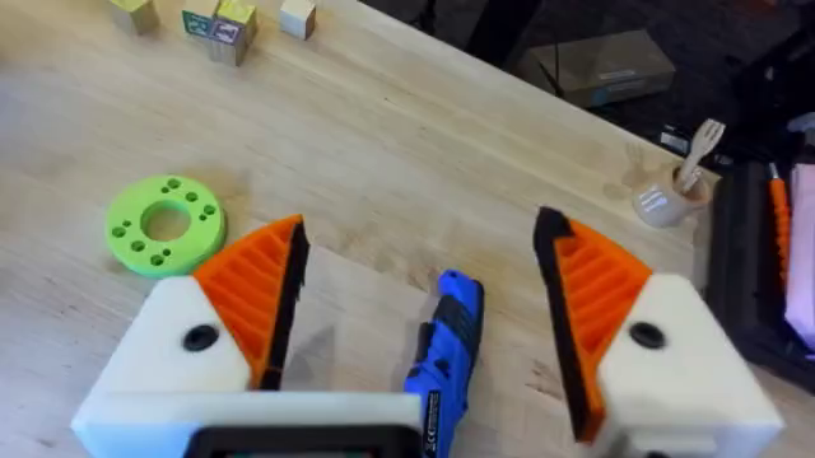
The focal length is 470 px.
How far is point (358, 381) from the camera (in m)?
0.39
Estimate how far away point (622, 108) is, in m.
2.02
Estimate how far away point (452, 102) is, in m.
0.55
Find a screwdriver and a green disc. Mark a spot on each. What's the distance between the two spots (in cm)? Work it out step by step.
Screwdriver: pixel (442, 350), depth ≈ 38.1 cm
Green disc: pixel (166, 225), depth ≈ 39.5 cm
Gap across the image ≈ 25.5 cm
Depth gap = 39.5 - 38.1 = 1.4 cm
Straight-line distance = √(gap across the image² + depth gap²) = √(25.5² + 1.4²) = 25.5 cm
